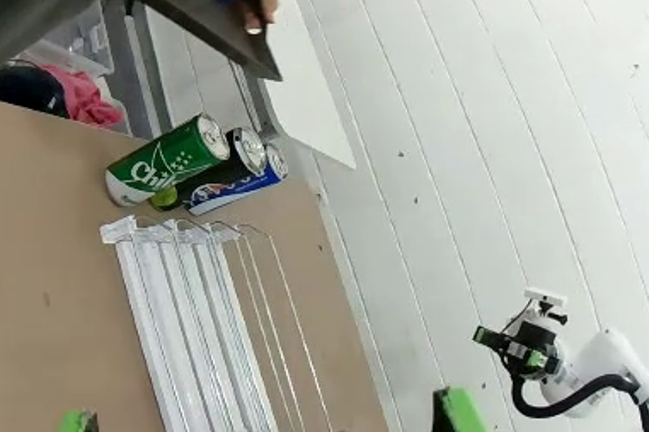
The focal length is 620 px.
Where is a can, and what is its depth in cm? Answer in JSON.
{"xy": [191, 147], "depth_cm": 58.5}
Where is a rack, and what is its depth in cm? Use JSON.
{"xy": [206, 283], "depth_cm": 73.2}
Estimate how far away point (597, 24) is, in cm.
193.2
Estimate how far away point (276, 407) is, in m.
0.795
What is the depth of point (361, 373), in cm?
114.1
